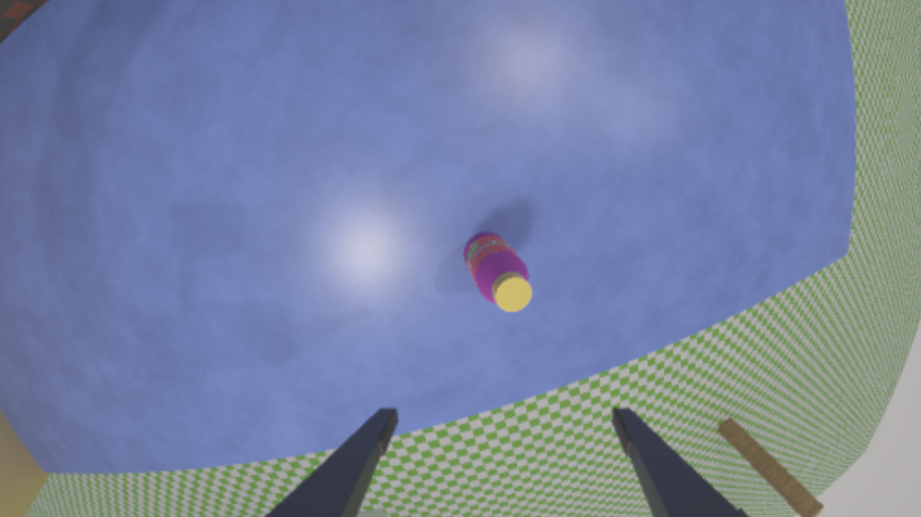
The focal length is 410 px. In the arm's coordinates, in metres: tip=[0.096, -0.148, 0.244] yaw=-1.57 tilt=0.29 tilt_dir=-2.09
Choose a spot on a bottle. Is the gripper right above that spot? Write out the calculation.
Bottle: at (498, 272)
Spot straight below the gripper: (435, 230)
Gap right in the picture ~ 0.042 m
Gap up in the picture ~ -0.014 m
Picture right, in the arm's axes = (cos(yaw), sin(yaw)) = (cos(-1.57), sin(-1.57)) = (0.001, -1.000)
Picture up, in the arm's axes = (-sin(yaw), cos(yaw)) = (1.000, 0.001)
Move = gap right * picture right + gap up * picture up = 0.042 * (0.001, -1.000) + (-0.014) * (1.000, 0.001) = (-0.014, -0.042) m
New position = tip + move = (0.096, -0.148) + (-0.014, -0.042) = (0.082, -0.190) m
Length of the move = sqrt((-0.014)**2 + (-0.042)**2) = 0.044 m
Lined up (within 0.02 m)? 0.044 >= 0.02, so no
